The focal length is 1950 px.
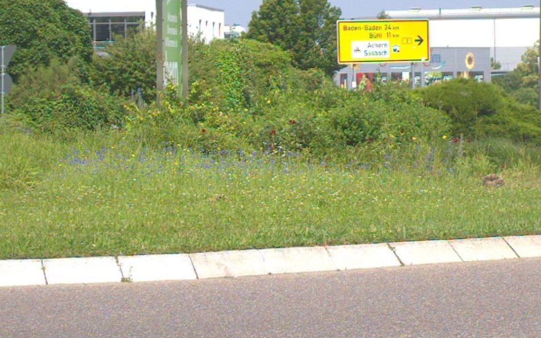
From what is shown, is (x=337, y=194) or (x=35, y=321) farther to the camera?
(x=337, y=194)

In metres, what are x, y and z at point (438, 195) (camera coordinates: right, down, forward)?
(1.55, 0.24, 17.91)

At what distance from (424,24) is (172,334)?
132 ft

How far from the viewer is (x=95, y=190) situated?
688 inches

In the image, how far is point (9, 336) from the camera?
10.6m

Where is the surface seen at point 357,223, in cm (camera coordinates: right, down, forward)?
(68, 42, 1517)

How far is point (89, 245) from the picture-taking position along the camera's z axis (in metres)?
13.4

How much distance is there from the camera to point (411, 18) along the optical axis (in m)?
50.1

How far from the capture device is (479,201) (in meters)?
17.3

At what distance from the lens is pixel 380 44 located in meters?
49.8

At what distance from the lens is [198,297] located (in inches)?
477

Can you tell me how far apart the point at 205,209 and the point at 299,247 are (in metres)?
2.49

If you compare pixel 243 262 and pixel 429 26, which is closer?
pixel 243 262

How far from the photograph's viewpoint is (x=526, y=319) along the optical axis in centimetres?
1115

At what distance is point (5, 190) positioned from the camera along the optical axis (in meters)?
17.3

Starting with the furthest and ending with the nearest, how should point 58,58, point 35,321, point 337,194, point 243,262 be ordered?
point 58,58 → point 337,194 → point 243,262 → point 35,321

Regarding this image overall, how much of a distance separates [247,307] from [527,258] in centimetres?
327

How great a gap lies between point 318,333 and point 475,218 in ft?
16.9

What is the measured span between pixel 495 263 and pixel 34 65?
156ft

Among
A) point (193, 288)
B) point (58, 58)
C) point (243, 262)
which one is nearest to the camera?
point (193, 288)

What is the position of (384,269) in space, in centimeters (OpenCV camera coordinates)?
(80, 70, 1361)

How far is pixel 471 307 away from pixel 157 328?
201 cm

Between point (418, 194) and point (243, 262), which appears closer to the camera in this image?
point (243, 262)
